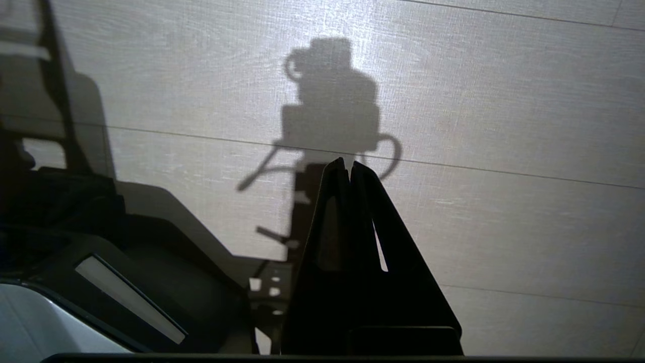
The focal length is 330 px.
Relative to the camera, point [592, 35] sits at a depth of 388 mm.
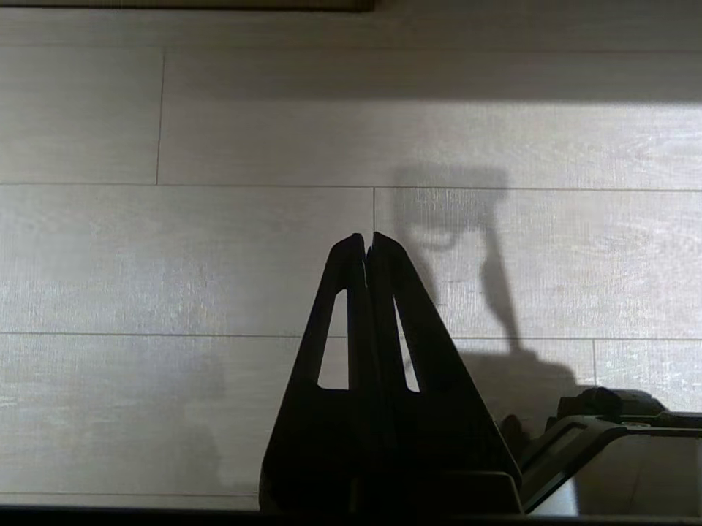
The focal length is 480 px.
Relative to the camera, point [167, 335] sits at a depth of 593 mm.
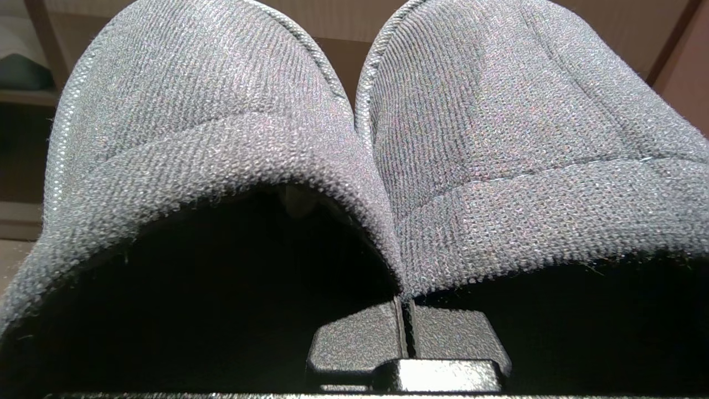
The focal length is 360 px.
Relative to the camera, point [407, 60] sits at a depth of 124 mm.
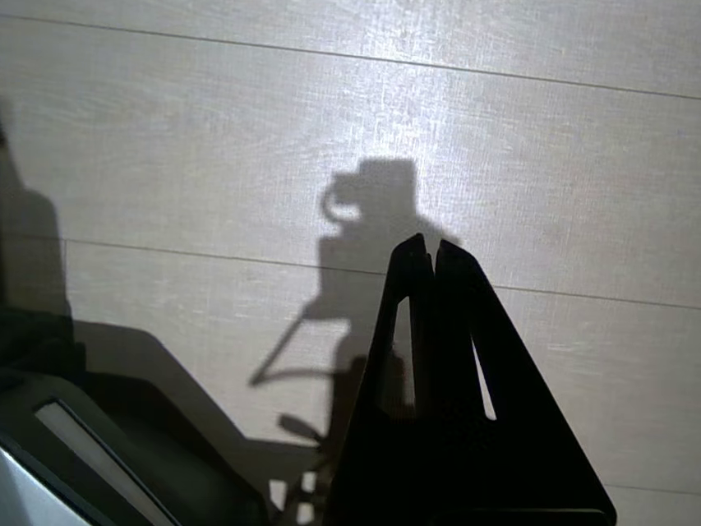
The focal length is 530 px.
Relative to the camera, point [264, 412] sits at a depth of 532 mm.
